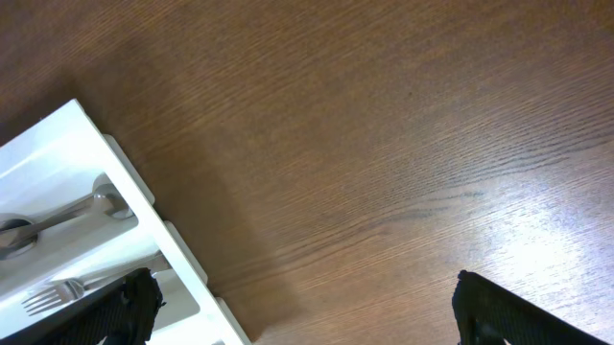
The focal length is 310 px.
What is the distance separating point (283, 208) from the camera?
316 mm

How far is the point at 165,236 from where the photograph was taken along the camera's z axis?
291 mm

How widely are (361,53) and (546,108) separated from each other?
0.163 m

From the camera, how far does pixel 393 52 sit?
0.263 metres

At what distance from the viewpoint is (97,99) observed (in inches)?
12.22

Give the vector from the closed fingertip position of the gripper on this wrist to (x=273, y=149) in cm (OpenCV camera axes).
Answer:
(-2.9, -5.6, 20.6)

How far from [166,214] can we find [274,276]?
136 mm

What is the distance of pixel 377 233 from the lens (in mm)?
309

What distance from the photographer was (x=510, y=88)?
259 mm

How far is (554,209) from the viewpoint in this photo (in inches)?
11.02

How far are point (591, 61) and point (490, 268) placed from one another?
0.197m

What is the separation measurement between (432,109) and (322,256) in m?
0.178

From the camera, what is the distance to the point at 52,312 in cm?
36.2

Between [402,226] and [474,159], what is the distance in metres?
0.090

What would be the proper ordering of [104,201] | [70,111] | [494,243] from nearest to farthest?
[70,111]
[494,243]
[104,201]

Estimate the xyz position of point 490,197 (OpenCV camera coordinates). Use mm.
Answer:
(172, 25, 285)

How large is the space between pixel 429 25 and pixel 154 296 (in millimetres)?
270

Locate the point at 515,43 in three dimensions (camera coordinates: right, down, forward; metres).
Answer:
(0.171, -0.104, 0.250)

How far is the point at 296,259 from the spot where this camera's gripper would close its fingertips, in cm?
24.2

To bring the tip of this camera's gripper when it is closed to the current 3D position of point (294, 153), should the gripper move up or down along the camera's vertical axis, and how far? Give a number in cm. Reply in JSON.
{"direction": "up", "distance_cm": 5.2}

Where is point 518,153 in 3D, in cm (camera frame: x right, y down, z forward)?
(18.9, -1.5, 27.2)

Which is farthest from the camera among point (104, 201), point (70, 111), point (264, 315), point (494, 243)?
point (264, 315)

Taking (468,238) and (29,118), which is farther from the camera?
(29,118)

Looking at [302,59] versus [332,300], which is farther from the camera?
[332,300]

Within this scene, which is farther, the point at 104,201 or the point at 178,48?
the point at 104,201

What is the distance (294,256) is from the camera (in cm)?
32.9

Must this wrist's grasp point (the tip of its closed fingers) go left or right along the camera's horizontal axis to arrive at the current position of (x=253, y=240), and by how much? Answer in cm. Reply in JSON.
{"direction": "left", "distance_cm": 5.3}
